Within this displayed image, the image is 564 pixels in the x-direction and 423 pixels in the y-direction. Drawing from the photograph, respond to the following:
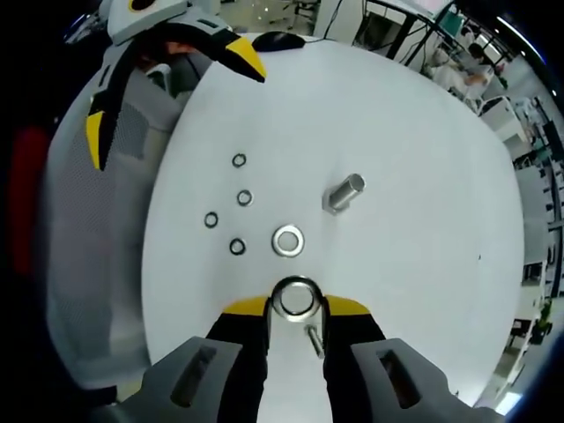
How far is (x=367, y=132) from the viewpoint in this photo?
0.239 metres

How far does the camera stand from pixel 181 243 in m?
0.193

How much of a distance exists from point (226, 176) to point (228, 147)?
0.133 ft

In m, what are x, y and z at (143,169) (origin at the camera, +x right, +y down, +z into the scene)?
(-0.202, -0.064, 0.197)

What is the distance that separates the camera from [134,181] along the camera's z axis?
187 mm

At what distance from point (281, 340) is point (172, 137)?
306 mm

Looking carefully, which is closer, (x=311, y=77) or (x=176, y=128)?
(x=176, y=128)

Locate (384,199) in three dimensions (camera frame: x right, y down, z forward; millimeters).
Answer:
(126, -21, 221)

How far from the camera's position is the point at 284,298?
0.191m

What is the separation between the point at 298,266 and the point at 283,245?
28 mm

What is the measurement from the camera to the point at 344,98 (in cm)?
24.9

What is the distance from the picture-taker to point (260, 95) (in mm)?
238

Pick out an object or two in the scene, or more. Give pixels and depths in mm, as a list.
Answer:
- washer (295, 298): 192 mm

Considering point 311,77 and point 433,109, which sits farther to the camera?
point 433,109

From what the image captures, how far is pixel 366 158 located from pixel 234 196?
17.7cm

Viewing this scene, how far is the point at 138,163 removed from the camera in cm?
18.7

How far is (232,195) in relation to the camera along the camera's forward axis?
207 millimetres

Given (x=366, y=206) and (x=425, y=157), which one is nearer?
(x=366, y=206)
